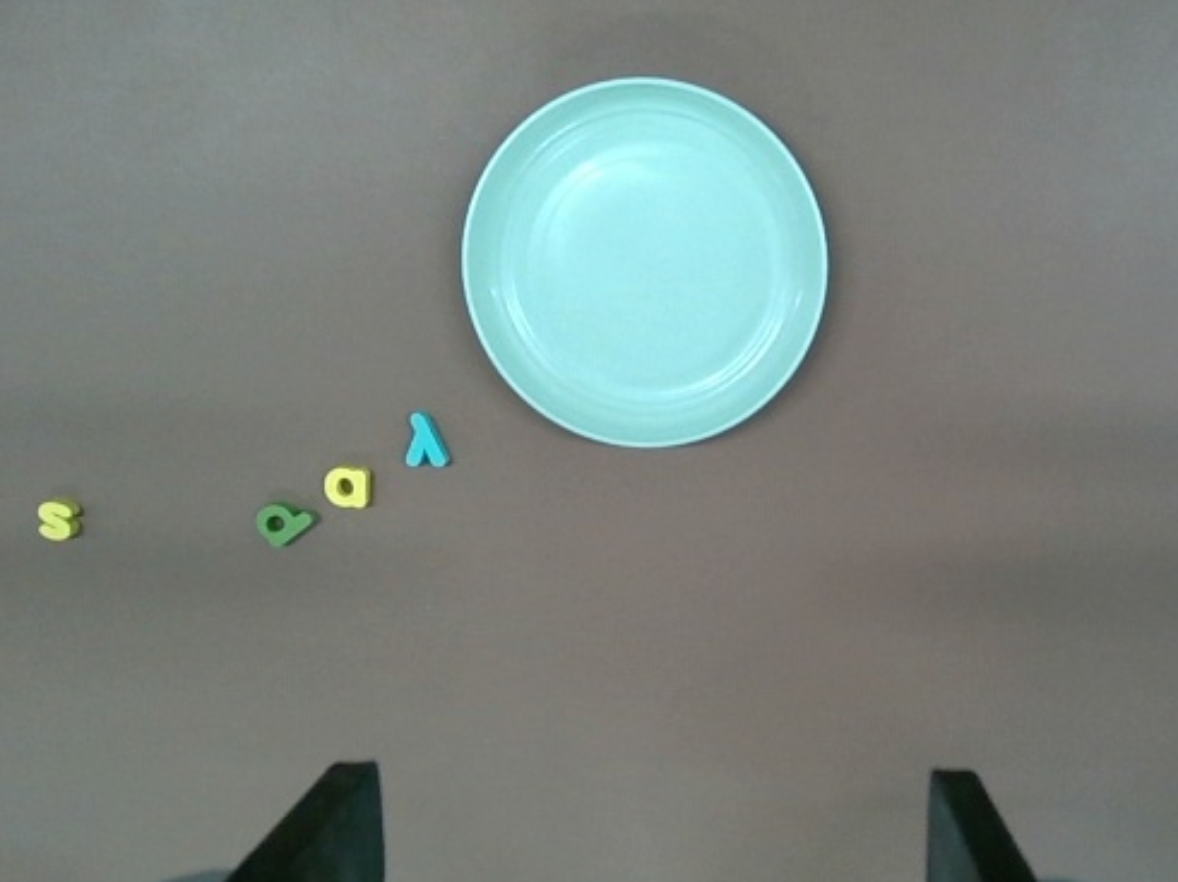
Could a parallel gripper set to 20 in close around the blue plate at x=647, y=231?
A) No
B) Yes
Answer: B
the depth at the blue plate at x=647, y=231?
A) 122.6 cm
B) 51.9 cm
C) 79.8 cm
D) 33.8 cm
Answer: B
